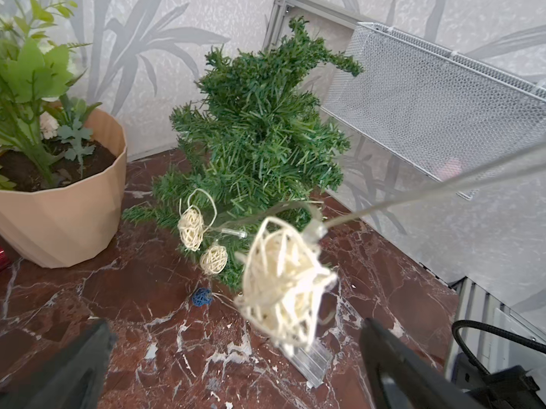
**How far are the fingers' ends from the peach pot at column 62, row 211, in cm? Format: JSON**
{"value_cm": 30.4}

